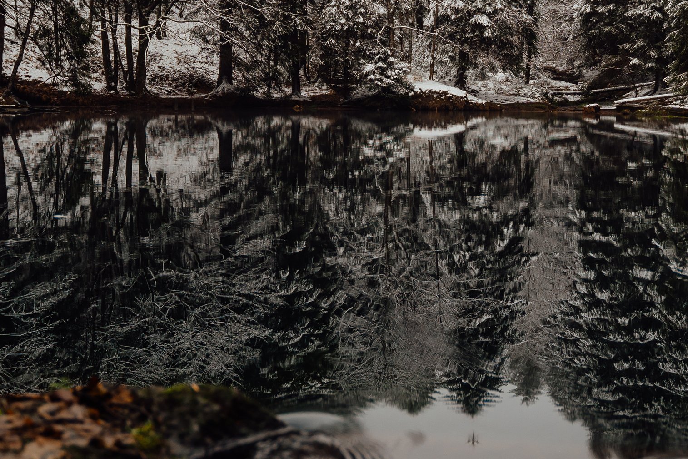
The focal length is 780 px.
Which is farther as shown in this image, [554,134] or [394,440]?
[554,134]

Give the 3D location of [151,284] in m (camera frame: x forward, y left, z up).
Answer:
(6.46, 1.51, -0.43)

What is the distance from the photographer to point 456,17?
32.5 meters

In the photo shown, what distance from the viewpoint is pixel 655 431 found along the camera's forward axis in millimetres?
3683

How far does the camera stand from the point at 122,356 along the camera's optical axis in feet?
16.1

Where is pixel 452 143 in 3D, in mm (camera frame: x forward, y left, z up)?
(18987, -2699, 2122)

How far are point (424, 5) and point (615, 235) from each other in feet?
89.1

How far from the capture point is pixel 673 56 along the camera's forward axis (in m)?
30.2

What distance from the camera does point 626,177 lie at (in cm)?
1252

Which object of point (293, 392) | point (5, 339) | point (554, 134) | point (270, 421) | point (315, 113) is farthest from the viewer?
point (315, 113)

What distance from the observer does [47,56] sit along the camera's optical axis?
1106 inches

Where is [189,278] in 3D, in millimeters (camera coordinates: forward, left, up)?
(6610, 1238, -393)

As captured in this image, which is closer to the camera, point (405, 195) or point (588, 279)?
point (588, 279)

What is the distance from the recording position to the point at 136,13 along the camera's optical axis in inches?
1191

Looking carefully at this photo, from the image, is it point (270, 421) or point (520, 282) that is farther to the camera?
point (520, 282)

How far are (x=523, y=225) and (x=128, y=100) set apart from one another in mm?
23862

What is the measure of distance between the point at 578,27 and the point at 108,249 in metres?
31.7

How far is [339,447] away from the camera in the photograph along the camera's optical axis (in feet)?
11.3

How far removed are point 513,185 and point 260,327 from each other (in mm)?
7232

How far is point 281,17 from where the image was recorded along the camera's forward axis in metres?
30.7

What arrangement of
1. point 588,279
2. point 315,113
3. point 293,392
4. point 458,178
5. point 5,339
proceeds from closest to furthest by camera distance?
point 293,392 → point 5,339 → point 588,279 → point 458,178 → point 315,113

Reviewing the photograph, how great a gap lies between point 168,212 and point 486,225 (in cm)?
369

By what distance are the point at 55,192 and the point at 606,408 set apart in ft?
27.7
